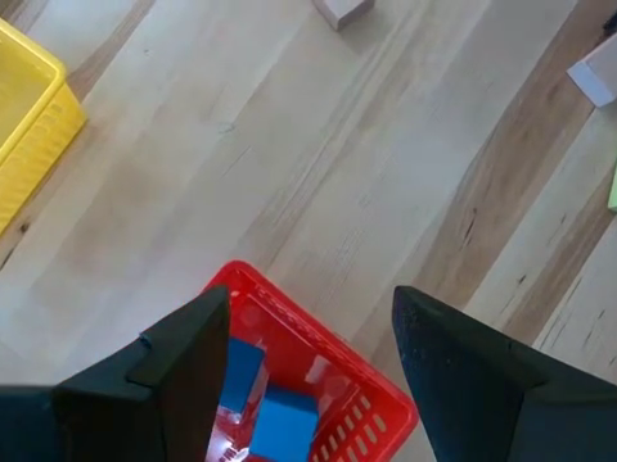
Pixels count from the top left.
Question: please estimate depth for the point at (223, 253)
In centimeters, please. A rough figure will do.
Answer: 25

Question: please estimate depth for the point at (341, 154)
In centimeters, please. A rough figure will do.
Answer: 26

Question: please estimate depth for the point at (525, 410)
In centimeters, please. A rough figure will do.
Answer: 6

